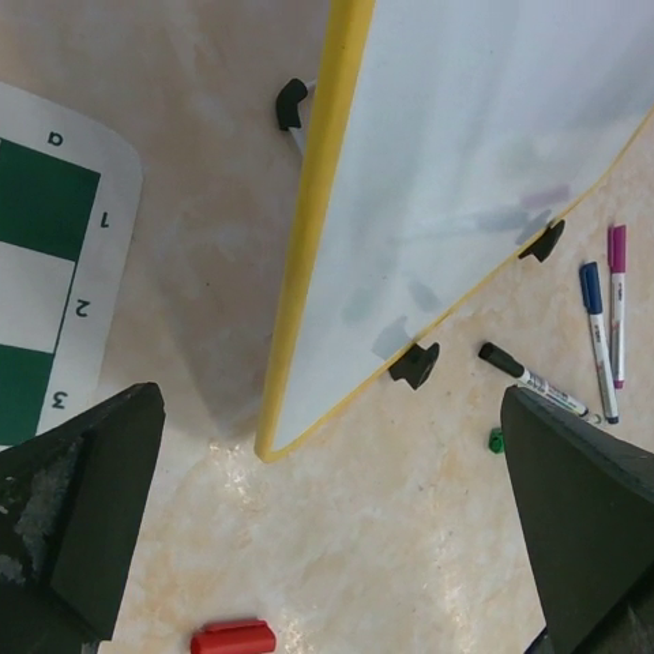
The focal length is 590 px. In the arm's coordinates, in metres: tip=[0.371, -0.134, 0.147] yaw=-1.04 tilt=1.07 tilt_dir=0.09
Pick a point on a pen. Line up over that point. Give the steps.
Pen: pixel (587, 273)
Where the gripper would land: (143, 383)
Offset right in the picture ≈ 0.365 m
Offset up in the picture ≈ 0.078 m
Picture right, in the arm's axes = (cos(yaw), sin(yaw)) = (cos(-1.04), sin(-1.04)) = (0.506, -0.862)
Picture up, in the arm's axes = (-sin(yaw), cos(yaw)) = (0.862, 0.506)
Move = offset right × picture right + offset up × picture up = 0.365 × (0.506, -0.862) + 0.078 × (0.862, 0.506) = (0.252, -0.275) m
Goal = tip + move = (0.371, -0.134) + (0.252, -0.275) = (0.623, -0.409) m
Length of the move = √(0.252² + (-0.275)²) = 0.373 m
Lined up before moving (within 0.02 m)? 0.373 ≥ 0.02, so no
